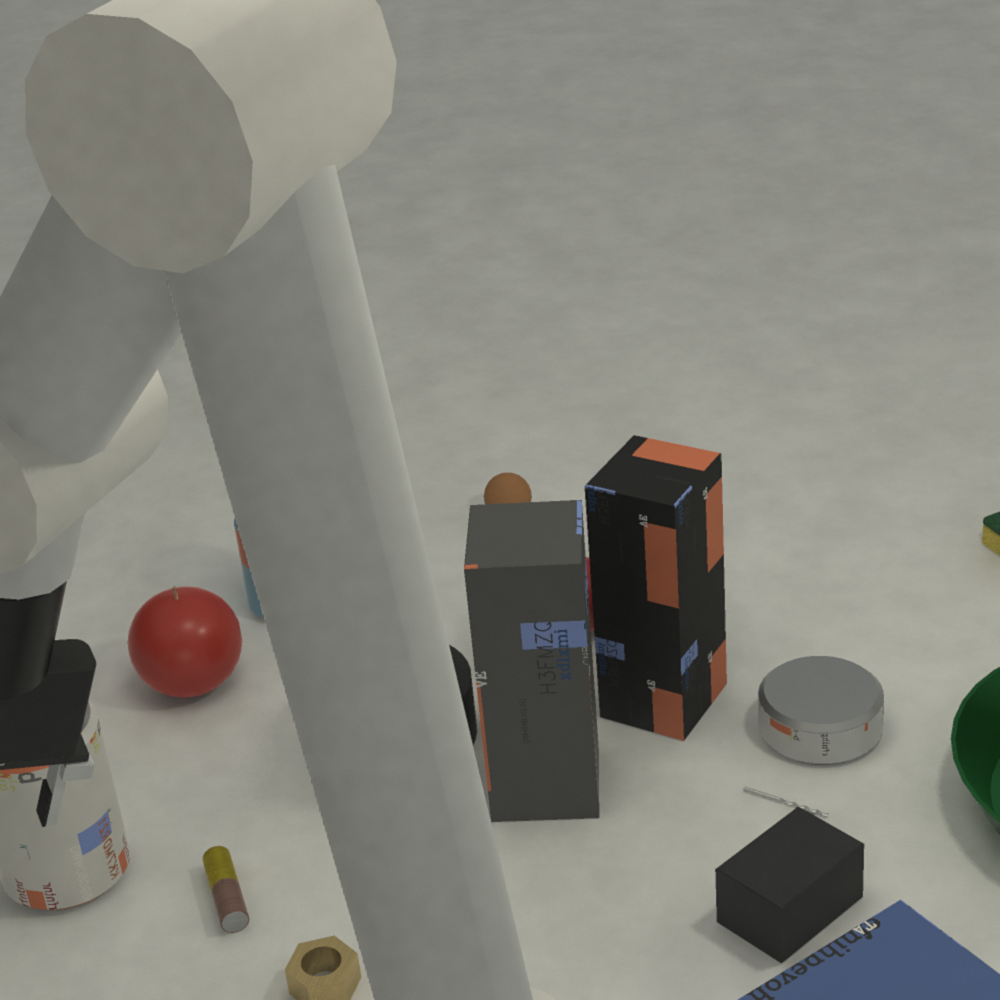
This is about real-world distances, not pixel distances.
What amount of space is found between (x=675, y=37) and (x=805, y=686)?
1.509 meters

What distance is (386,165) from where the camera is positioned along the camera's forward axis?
230.6 cm

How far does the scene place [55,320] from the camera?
0.765 m

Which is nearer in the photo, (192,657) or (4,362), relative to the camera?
(4,362)

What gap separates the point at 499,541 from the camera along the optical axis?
47.04 inches

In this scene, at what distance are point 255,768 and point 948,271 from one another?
0.952 m

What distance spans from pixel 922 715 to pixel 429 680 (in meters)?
0.638

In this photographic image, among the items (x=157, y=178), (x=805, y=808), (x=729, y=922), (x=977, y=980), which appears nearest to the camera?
(x=157, y=178)

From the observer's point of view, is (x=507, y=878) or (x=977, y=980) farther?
(x=507, y=878)

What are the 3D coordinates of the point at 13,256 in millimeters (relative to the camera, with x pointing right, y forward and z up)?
(-546, 2160, 273)

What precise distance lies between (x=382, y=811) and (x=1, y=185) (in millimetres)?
1721

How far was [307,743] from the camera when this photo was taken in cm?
80.8

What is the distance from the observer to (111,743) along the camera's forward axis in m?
1.385

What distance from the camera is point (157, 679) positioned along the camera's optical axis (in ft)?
4.560

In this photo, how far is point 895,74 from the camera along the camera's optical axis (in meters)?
2.432

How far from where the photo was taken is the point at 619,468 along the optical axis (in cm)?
127.8

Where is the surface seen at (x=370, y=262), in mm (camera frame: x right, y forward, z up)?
(-139, 2068, 255)
